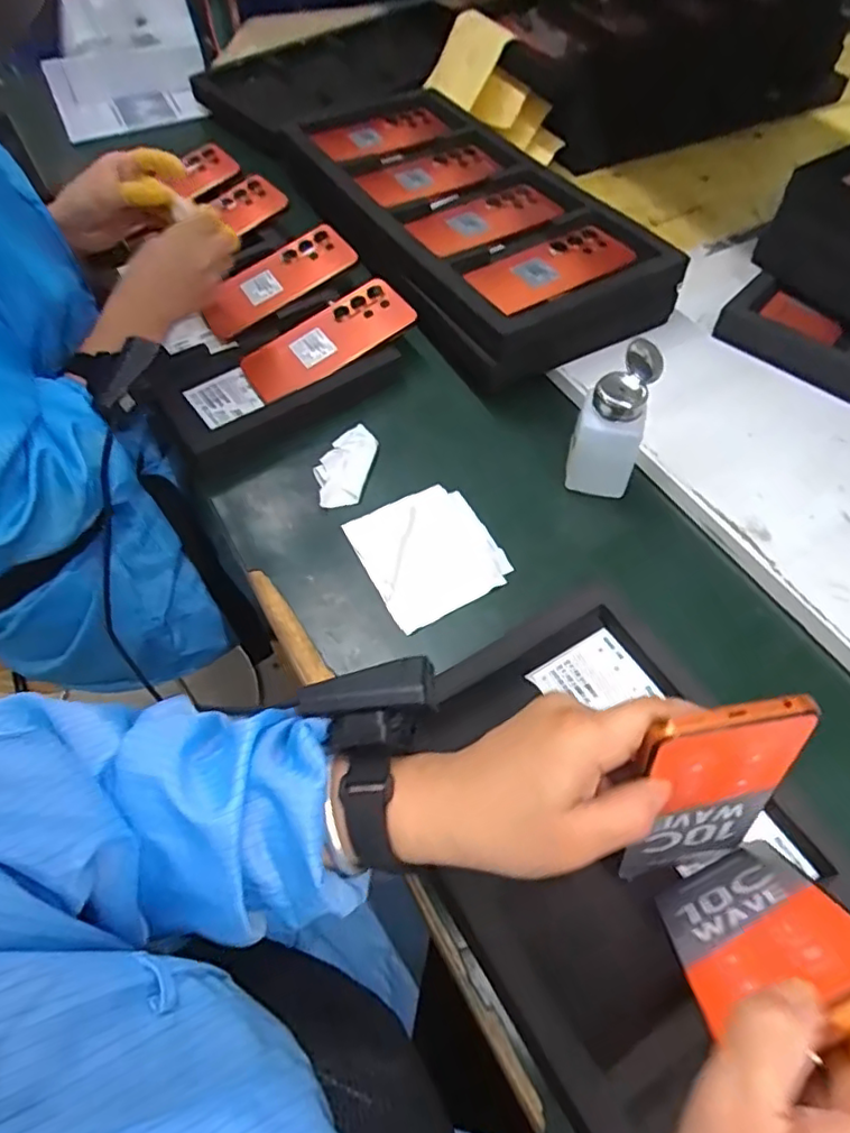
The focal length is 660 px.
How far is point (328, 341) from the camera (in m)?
0.629
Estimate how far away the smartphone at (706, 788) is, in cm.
34.4
